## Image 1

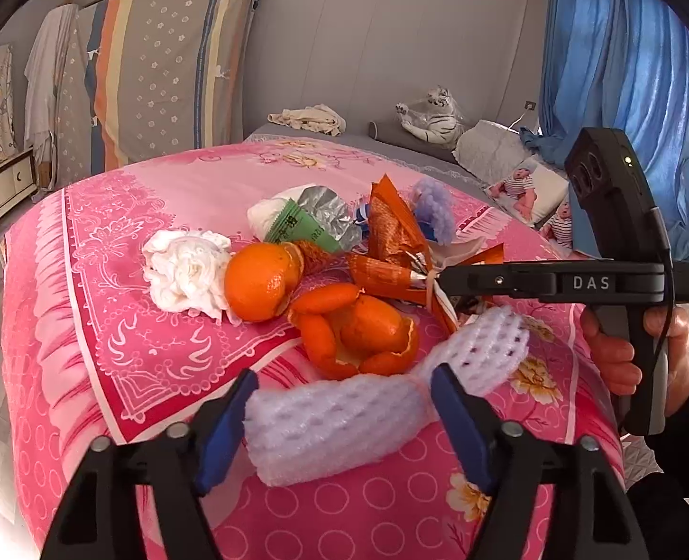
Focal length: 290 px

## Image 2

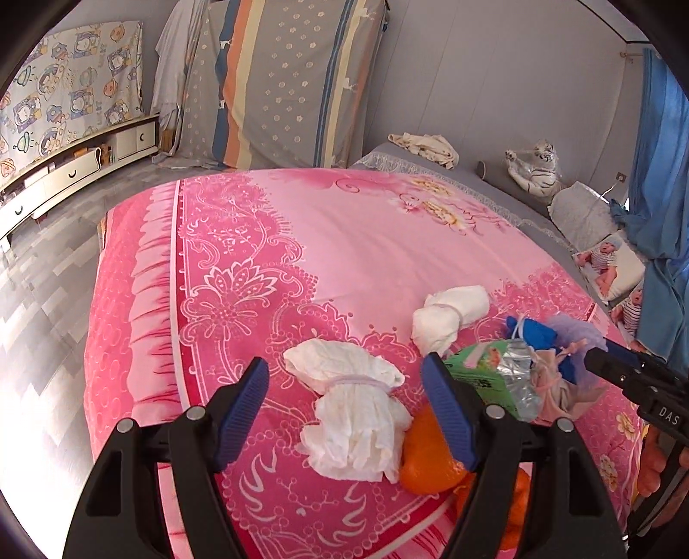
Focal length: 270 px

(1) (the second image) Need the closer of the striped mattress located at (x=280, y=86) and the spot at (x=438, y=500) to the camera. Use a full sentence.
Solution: Of the striped mattress located at (x=280, y=86) and the spot at (x=438, y=500), the one in front from the camera's view is the spot at (x=438, y=500).
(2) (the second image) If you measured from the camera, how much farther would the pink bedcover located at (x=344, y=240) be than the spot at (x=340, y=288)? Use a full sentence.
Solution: The difference in camera distance, the pink bedcover located at (x=344, y=240) minus the spot at (x=340, y=288), is 0.060 metres.
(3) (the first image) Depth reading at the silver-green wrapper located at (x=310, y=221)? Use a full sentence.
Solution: From the look of it, the silver-green wrapper located at (x=310, y=221) is 0.180 metres from the camera.
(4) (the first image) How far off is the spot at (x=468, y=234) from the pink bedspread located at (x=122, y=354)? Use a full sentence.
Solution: Taking depth into account, the pink bedspread located at (x=122, y=354) and the spot at (x=468, y=234) are 0.402 metres apart.
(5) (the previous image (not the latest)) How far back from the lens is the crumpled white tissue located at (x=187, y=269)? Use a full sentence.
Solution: The range from the camera to the crumpled white tissue located at (x=187, y=269) is 0.147 metres.
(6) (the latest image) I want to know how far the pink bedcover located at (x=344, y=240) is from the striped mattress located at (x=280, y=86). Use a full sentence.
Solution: The pink bedcover located at (x=344, y=240) and the striped mattress located at (x=280, y=86) are 1.895 metres apart.
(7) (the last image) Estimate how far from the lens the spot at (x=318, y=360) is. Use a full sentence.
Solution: The spot at (x=318, y=360) lies at roughly 0.136 metres from the camera.
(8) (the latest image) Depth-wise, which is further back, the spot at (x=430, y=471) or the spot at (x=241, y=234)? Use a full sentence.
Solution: Of the spot at (x=430, y=471) and the spot at (x=241, y=234), the one farther from the camera is the spot at (x=241, y=234).
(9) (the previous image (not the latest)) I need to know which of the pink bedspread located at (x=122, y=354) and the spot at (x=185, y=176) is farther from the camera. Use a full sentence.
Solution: Of the two, the pink bedspread located at (x=122, y=354) and the spot at (x=185, y=176), the farther is the spot at (x=185, y=176).
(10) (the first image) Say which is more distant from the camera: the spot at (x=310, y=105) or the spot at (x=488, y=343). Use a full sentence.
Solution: Between the spot at (x=310, y=105) and the spot at (x=488, y=343), the one lying at greater depth is the spot at (x=310, y=105).
